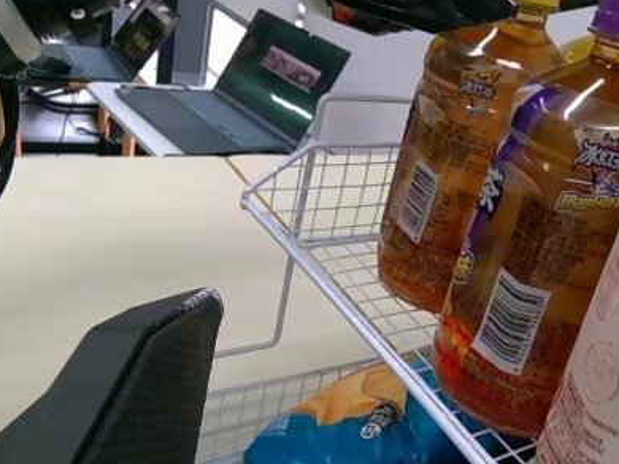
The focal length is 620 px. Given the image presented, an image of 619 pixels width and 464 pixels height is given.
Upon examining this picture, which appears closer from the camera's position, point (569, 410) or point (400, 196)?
point (569, 410)

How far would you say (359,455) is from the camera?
1.078 feet

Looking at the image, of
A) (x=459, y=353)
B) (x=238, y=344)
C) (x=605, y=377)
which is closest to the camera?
(x=605, y=377)

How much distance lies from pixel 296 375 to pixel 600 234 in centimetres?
26.8

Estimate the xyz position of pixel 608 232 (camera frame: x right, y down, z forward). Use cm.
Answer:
(9.5, 0.0, 18.8)

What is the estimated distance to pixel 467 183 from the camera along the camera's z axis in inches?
10.70

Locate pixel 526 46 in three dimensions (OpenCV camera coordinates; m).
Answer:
(0.091, -0.078, 0.254)

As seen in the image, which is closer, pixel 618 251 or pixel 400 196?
pixel 618 251

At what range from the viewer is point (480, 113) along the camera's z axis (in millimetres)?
256

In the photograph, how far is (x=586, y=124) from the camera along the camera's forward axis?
18.3 centimetres

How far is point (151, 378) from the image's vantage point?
75 mm

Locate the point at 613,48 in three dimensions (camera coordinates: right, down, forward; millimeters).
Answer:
(100, -61, 196)

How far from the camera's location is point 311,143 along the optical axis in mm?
300

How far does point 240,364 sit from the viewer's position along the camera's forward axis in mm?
459

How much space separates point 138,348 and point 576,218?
6.10 inches

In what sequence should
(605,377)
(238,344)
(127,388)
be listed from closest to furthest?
(127,388), (605,377), (238,344)

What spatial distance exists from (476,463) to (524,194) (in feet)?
0.28

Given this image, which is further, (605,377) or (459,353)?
(459,353)

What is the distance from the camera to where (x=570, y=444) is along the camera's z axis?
182mm

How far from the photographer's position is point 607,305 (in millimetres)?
169

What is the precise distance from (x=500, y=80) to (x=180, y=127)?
89.7 cm

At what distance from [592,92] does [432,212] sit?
0.11 metres

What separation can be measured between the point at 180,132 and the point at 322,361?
0.70 meters
